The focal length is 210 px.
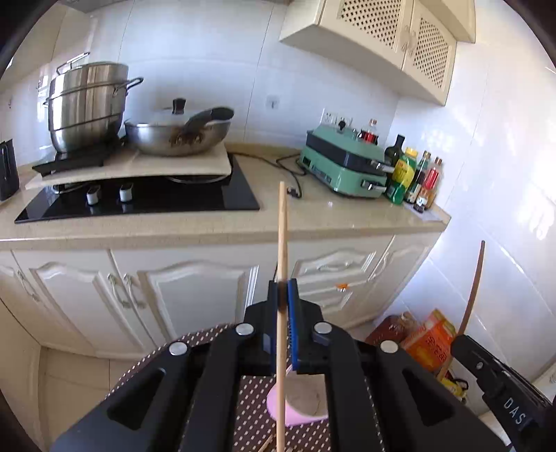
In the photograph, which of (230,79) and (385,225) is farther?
(230,79)

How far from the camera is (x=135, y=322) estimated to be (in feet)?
1.690

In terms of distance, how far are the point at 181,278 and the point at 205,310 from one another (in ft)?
0.515

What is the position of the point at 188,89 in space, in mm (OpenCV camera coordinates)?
(-363, -568, 650)

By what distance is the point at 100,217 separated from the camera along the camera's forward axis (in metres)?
0.356

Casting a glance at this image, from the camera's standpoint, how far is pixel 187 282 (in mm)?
482

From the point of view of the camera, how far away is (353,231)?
547 millimetres

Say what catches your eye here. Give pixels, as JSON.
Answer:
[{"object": "pink cup", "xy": [299, 405]}]

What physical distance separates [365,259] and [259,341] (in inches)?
26.23

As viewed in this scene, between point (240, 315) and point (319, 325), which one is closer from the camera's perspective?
point (319, 325)

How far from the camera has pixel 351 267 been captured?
2.190ft

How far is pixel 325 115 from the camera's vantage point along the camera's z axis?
2.947 feet

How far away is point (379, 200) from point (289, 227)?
1.540 feet

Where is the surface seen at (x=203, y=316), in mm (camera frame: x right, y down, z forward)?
(-232, 254, 586)

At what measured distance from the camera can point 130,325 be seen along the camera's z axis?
0.519 m

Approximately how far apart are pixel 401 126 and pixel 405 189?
513 mm

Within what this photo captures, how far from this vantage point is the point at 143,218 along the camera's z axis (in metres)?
0.391

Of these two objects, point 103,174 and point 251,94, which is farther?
point 251,94
